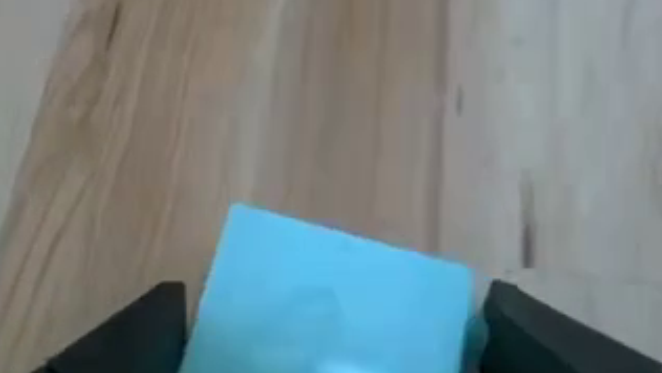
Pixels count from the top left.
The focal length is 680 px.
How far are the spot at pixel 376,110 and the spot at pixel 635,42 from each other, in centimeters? It comes to 5.5 centimeters.
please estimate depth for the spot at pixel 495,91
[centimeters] About 13.5 centimeters from the camera.
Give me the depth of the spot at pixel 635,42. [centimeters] 14.1 centimeters or so.
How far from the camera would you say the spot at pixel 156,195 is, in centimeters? Somewhere near 12.2 centimeters.
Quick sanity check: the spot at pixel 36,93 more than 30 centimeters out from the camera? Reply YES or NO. NO
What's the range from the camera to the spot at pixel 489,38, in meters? 0.139 meters, roughly.
